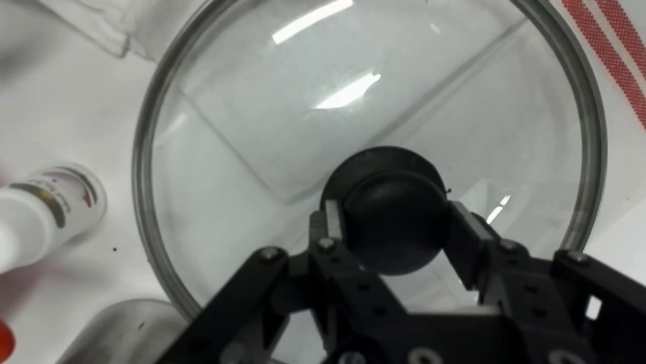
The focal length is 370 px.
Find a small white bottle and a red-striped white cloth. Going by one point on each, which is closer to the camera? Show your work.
Small white bottle: pixel (44, 212), depth ~ 17.8 cm
Red-striped white cloth: pixel (613, 71), depth ~ 22.5 cm
Comparison: 17.8 < 22.5
Answer: small white bottle
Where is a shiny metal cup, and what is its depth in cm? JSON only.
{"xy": [121, 333], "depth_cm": 22.1}
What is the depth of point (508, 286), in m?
0.099
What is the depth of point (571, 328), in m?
0.085
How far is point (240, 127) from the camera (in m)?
0.221
